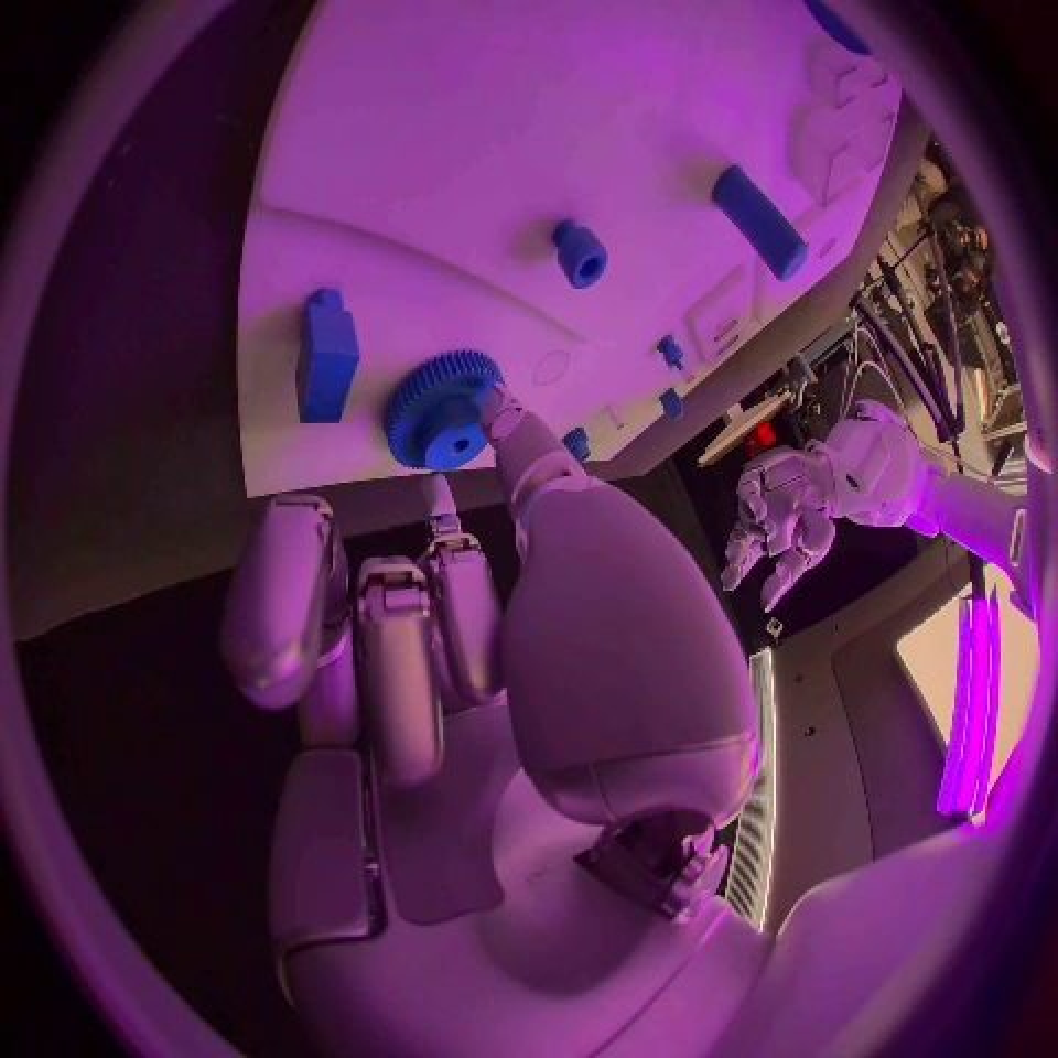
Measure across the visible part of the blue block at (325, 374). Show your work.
True size ≈ 3.2 cm
Endpoints: (321, 422), (335, 288)
Size in the image = sqrt((335 - 321)^2 + (422 - 288)^2) = 135 px
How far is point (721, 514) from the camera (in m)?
2.311
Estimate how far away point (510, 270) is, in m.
0.078
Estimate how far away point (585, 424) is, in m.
0.245
